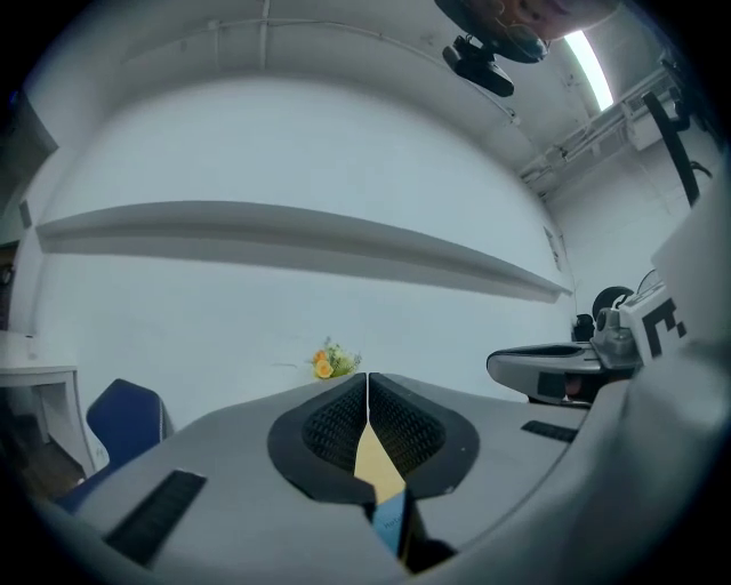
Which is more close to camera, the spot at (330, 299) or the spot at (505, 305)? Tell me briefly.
I'd say the spot at (330, 299).
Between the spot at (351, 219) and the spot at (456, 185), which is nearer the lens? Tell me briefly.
The spot at (351, 219), I think.
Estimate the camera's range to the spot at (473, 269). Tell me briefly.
It's about 1.005 m away.
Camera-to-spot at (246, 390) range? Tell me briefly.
Roughly 0.485 m from the viewpoint.
